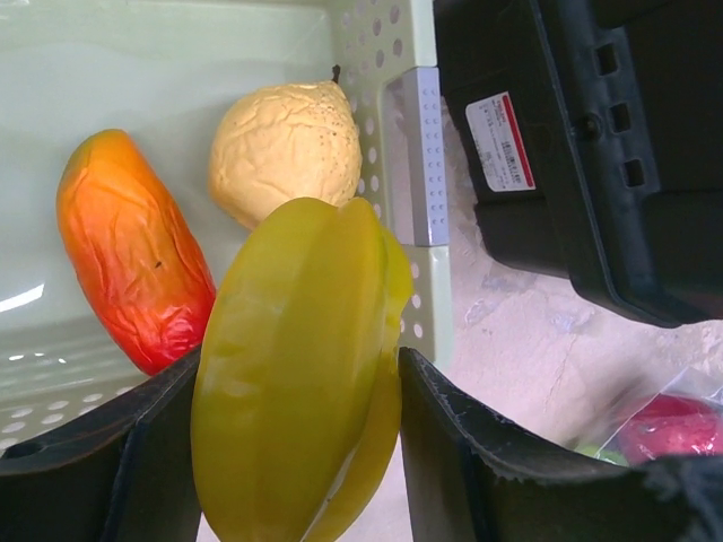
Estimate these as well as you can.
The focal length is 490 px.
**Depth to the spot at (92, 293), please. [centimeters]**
20.3

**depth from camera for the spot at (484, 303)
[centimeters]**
34.3

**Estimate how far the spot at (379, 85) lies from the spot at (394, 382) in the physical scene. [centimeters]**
16.5

